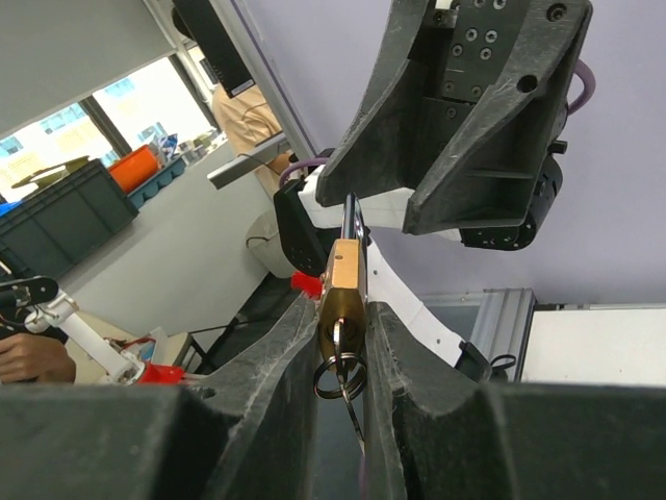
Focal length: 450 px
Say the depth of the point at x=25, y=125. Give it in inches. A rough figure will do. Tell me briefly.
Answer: In camera coordinates, the point at x=25, y=125 has a depth of 88 in.
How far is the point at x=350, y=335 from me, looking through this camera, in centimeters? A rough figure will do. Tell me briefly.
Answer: The range from the camera to the point at x=350, y=335 is 12 cm.
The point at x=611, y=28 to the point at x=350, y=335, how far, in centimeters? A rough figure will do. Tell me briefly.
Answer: Taking depth into account, the point at x=611, y=28 and the point at x=350, y=335 are 58 cm apart.
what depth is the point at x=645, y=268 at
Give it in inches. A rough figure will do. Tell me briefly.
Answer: The point at x=645, y=268 lies at roughly 27 in from the camera.
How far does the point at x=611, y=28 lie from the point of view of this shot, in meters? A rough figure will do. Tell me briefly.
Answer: The depth of the point at x=611, y=28 is 0.51 m.
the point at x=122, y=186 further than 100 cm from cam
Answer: Yep.
